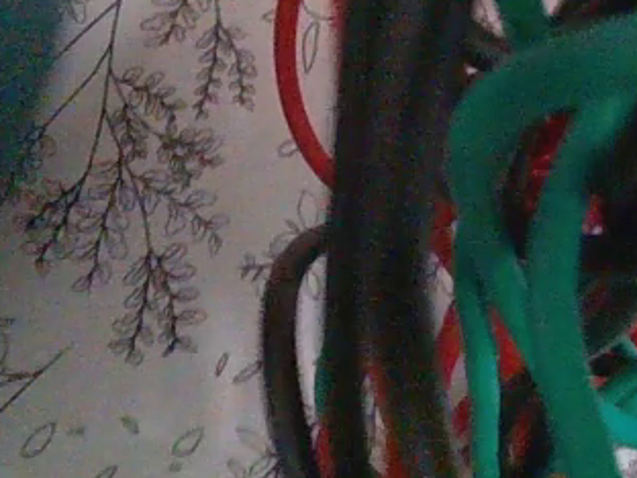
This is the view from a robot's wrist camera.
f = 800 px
The distance from the camera to pixel column 190, row 88 is 14 cm.
The range from the camera to pixel column 407, row 150 is 5 cm.
From the viewpoint of this photo, pixel column 221, row 307 is 13 cm away.
